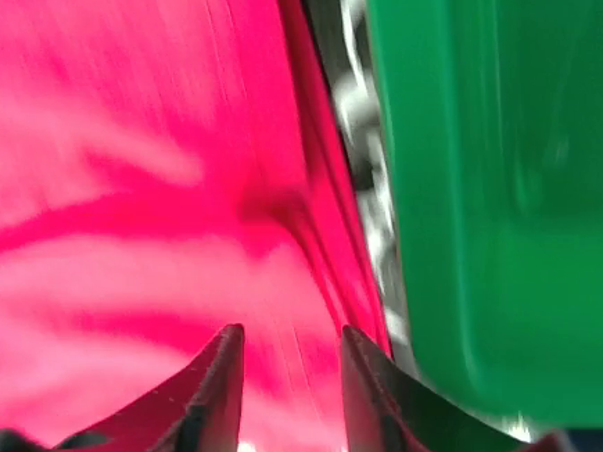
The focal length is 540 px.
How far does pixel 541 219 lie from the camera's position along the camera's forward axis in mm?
141

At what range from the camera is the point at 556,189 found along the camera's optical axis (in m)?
0.138

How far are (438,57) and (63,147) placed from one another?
0.470 ft

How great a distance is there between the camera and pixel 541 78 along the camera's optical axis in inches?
5.11

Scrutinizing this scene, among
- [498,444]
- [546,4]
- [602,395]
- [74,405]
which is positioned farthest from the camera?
[74,405]

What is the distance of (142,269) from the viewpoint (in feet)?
0.651

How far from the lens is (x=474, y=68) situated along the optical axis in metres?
0.133

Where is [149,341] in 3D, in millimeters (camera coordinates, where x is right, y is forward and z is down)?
(-61, 214, 46)

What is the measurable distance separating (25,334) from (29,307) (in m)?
0.018

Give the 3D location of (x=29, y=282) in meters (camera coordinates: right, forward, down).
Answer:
(-0.112, 0.220, 0.023)

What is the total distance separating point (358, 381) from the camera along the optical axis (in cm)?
10.3

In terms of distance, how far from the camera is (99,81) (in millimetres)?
169

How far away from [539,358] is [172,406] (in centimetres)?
6.7

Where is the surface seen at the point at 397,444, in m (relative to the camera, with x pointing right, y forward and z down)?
(0.013, 0.071, 0.029)

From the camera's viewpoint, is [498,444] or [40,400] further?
[40,400]

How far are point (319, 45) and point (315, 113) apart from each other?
0.70 inches

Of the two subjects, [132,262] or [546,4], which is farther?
[132,262]

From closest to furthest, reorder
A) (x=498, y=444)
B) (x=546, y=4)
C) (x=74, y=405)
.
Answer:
(x=498, y=444) → (x=546, y=4) → (x=74, y=405)

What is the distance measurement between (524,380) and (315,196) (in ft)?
0.275

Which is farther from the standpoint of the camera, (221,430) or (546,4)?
(546,4)

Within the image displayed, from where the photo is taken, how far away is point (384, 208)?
15.9 centimetres

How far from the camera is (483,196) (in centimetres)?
14.3

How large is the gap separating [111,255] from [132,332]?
0.035m
